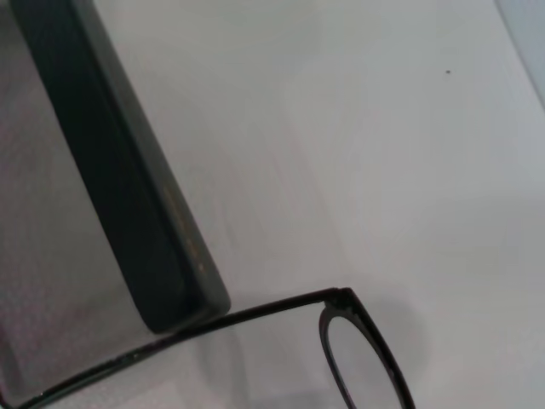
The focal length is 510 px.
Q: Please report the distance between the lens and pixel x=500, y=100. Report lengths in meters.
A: 0.336 m
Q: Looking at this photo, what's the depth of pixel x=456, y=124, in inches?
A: 12.3 in
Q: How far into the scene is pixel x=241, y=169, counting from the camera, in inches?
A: 9.6 in
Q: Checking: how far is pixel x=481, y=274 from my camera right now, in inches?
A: 11.0 in
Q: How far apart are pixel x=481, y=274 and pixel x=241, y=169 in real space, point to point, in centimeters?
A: 14.2 cm
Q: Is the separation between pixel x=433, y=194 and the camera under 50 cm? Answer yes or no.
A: Yes
